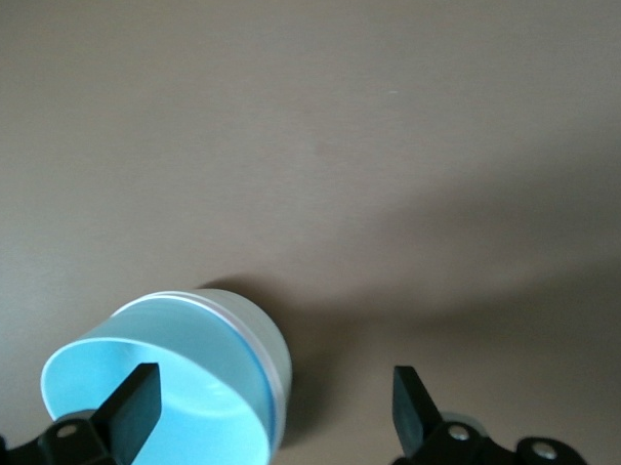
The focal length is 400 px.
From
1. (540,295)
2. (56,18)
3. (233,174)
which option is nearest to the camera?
(540,295)

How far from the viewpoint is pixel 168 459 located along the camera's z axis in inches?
8.35

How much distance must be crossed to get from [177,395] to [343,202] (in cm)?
15.5

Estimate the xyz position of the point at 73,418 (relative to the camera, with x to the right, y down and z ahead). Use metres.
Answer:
(-0.067, 0.053, 0.111)

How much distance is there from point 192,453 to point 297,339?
86 mm

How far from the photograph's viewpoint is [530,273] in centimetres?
20.7

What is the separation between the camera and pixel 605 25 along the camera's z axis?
0.184 meters

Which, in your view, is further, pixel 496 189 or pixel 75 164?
pixel 75 164

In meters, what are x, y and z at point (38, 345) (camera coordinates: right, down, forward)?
(-0.221, 0.092, 0.318)

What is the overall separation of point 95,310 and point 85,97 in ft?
0.510

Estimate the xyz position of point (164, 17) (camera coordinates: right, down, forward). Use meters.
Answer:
(-0.093, -0.137, 0.249)

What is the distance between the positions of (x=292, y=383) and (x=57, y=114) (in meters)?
0.253

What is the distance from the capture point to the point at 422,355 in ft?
0.751

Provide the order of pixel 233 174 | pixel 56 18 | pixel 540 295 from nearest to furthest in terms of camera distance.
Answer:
pixel 540 295 → pixel 233 174 → pixel 56 18

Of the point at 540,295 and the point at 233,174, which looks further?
the point at 233,174

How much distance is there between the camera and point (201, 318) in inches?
7.93

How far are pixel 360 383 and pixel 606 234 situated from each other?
0.155m

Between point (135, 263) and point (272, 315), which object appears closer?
point (272, 315)

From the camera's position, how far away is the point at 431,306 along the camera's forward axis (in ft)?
0.735

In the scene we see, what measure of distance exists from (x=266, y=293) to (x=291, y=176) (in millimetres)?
76

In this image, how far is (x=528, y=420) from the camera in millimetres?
216

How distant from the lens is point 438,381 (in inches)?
8.99

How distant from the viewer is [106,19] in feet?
0.860
